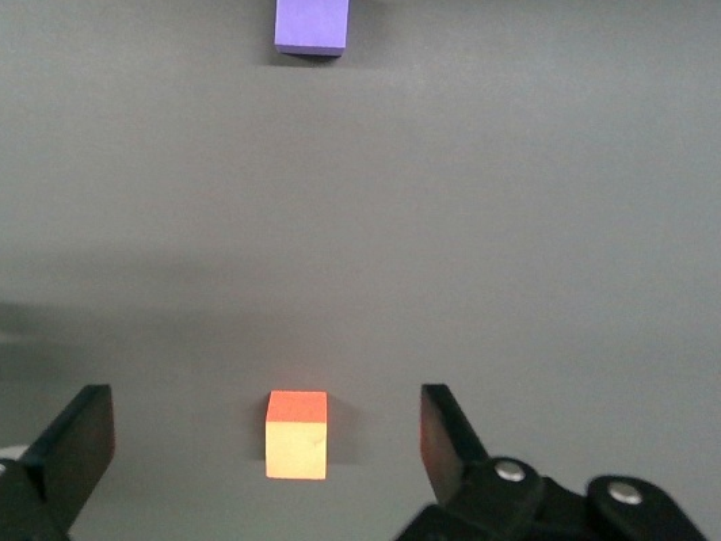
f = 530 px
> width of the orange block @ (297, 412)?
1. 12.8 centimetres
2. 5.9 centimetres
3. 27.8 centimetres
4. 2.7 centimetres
2.
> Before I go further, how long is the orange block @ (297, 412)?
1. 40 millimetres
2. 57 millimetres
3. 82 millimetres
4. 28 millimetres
3.
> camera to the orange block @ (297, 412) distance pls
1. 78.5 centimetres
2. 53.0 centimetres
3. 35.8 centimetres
2.
